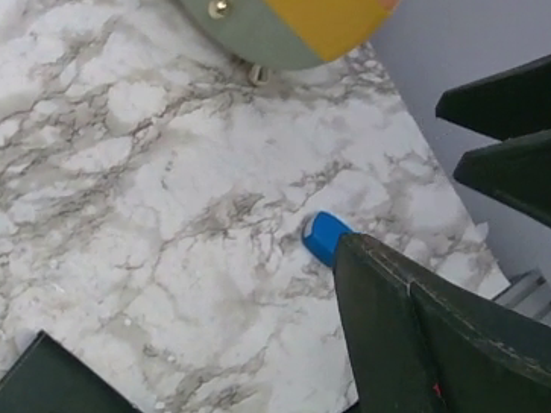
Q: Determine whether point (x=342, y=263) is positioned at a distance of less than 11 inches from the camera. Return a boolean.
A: true
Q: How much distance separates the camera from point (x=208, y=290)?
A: about 22.5 inches
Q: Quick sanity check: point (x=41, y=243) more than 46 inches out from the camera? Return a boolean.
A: false
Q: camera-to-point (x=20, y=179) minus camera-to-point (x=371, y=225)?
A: about -9.1 inches
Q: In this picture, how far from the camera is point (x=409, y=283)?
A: about 4.5 inches
